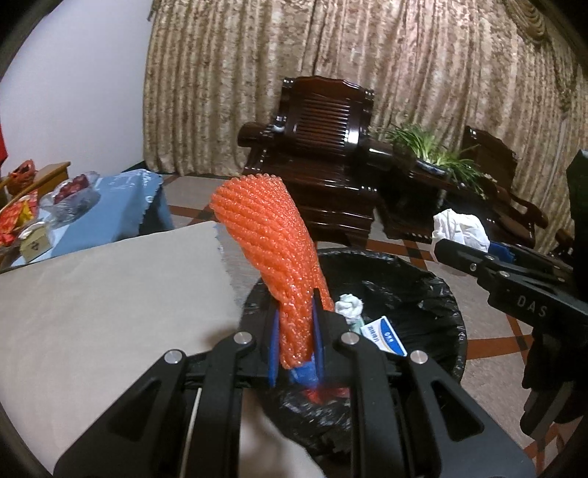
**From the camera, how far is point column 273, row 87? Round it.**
1.6 m, roughly.

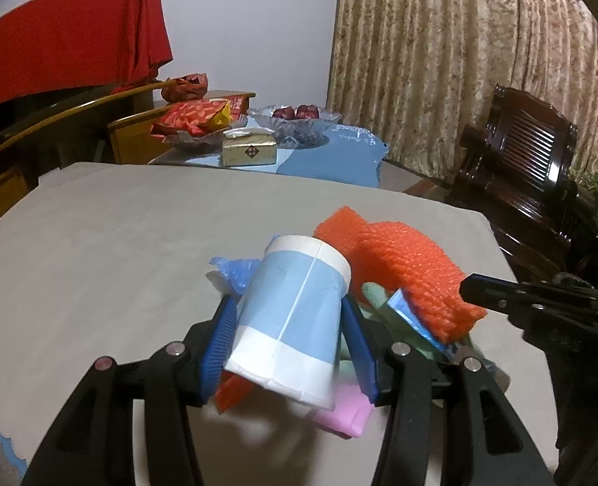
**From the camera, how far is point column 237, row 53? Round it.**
1.4 m, roughly.

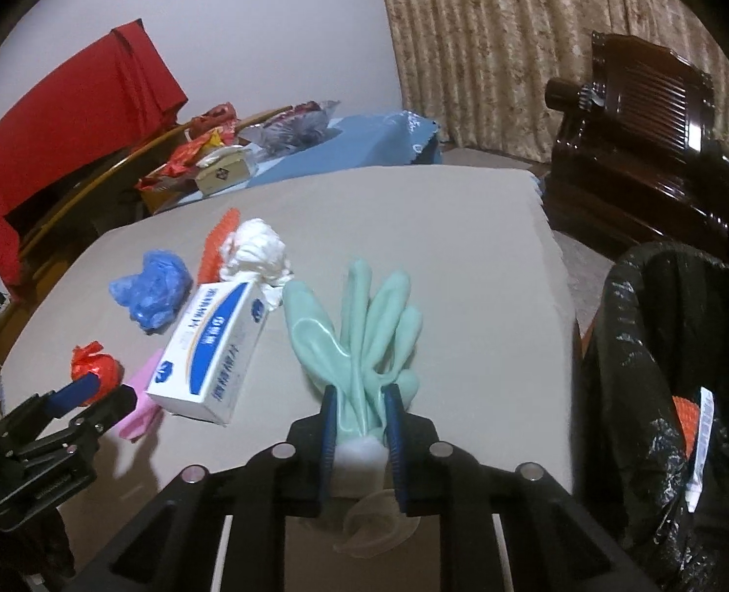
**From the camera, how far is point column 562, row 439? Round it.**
0.1 m, roughly.

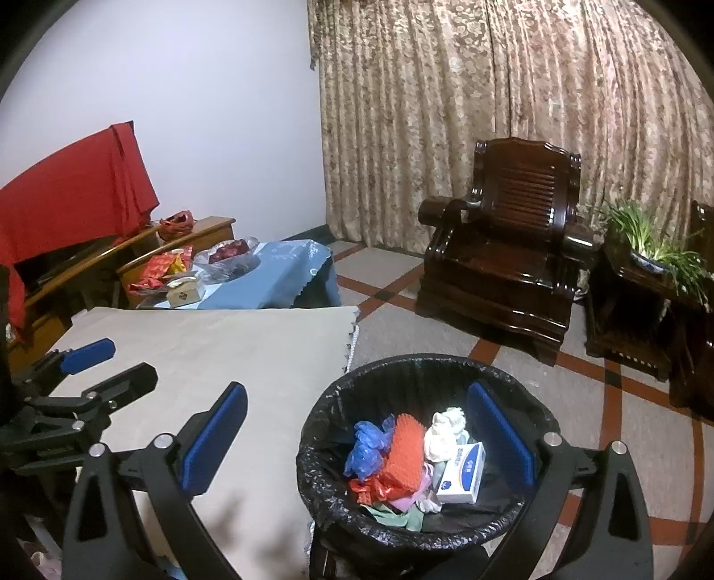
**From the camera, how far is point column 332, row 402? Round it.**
0.4 m, roughly.

